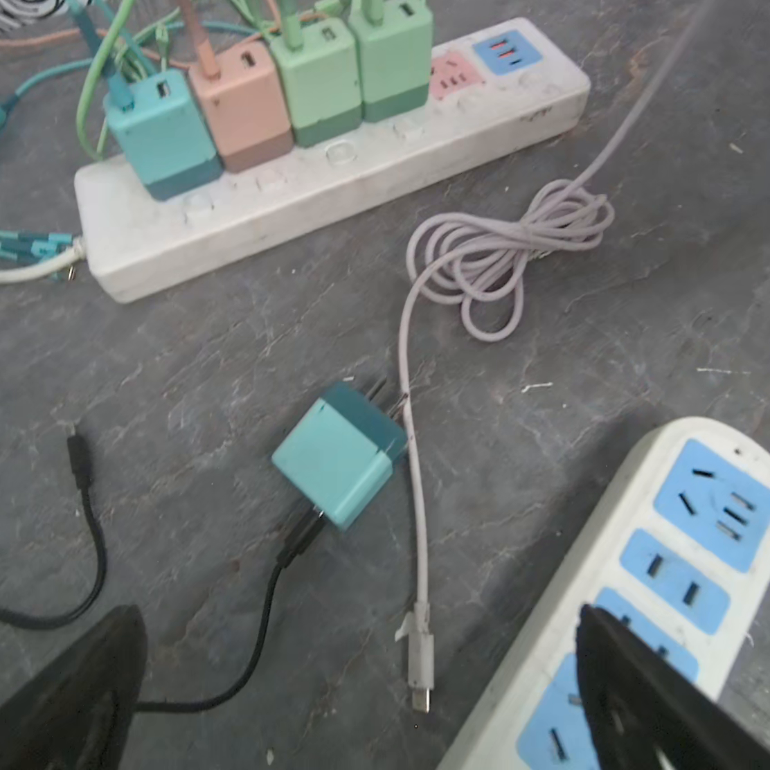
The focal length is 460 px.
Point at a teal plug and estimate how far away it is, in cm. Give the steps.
Location: (338, 453)
Edges: (306, 495), (378, 408)
Apparent size = sqrt((378 - 306)^2 + (495 - 408)^2) = 113 px
Real size ≈ 4.4 cm
Distance from the camera = focal length * real size / apparent size = 460 * 4.4 / 113 = 17.9 cm
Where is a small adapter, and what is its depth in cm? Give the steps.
Location: (316, 58)
Edges: (270, 50), (347, 29)
Apparent size = sqrt((347 - 270)^2 + (50 - 29)^2) = 80 px
Real size ≈ 4.0 cm
Distance from the camera = focal length * real size / apparent size = 460 * 4.0 / 80 = 23.0 cm
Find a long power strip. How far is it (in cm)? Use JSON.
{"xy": [676, 552], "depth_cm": 16.3}
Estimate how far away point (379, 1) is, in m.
0.224
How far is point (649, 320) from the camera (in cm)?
23.7
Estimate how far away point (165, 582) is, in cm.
19.7
